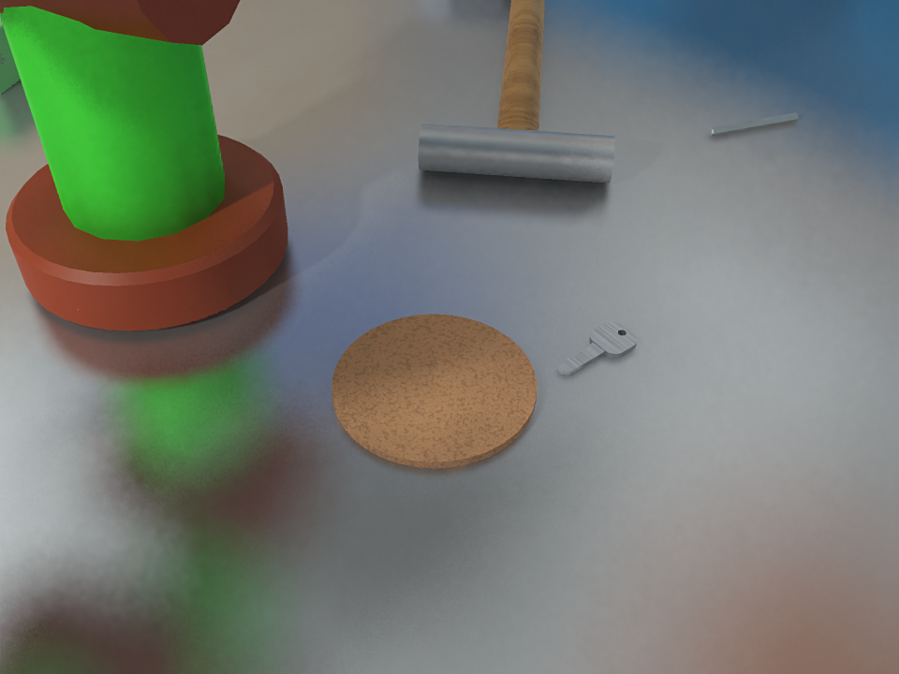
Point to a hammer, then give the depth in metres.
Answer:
[518,123], 0.524 metres

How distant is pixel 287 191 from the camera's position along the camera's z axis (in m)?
0.514

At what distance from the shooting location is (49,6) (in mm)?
341

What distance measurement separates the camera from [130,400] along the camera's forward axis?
0.395 m

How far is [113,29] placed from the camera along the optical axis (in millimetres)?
347

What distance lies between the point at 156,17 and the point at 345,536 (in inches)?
8.08

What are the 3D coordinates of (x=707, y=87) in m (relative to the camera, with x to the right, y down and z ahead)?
(0.175, -0.169, 0.614)

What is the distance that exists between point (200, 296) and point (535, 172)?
0.671 ft

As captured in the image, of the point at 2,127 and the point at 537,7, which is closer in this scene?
the point at 2,127

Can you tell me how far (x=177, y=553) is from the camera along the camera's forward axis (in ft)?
1.111

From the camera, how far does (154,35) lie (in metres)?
0.342

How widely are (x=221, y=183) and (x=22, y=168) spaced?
163 millimetres

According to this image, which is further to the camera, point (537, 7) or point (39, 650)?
point (537, 7)

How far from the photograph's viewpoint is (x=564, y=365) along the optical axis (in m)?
0.412

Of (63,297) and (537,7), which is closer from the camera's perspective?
(63,297)

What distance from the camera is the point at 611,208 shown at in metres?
0.508

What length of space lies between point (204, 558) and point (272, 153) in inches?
11.12

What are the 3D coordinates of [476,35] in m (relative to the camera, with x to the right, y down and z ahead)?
(0.020, -0.222, 0.666)
